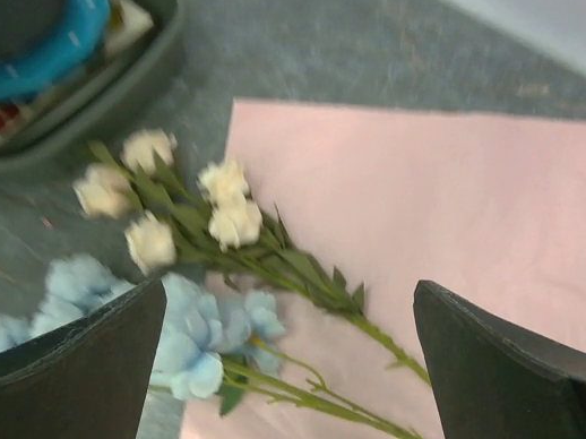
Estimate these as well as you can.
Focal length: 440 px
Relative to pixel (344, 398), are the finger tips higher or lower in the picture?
In the picture, the finger tips appear higher than pixel (344, 398).
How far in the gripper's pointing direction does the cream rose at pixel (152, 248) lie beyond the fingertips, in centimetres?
Looks like 13.8 centimetres.
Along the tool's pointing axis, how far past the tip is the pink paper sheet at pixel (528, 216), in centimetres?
Approx. 18.7 centimetres.
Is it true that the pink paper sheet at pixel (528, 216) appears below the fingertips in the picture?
No.
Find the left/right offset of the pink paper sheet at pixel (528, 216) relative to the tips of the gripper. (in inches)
Close to 8.5 inches right.
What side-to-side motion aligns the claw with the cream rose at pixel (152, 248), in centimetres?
My estimate is 11.0 centimetres left.
